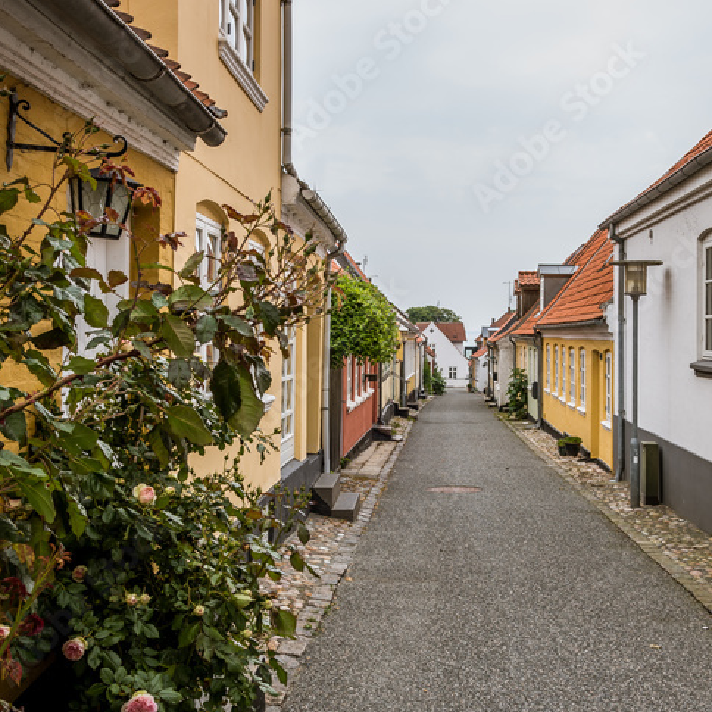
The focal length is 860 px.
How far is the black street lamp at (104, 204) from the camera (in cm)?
391.8
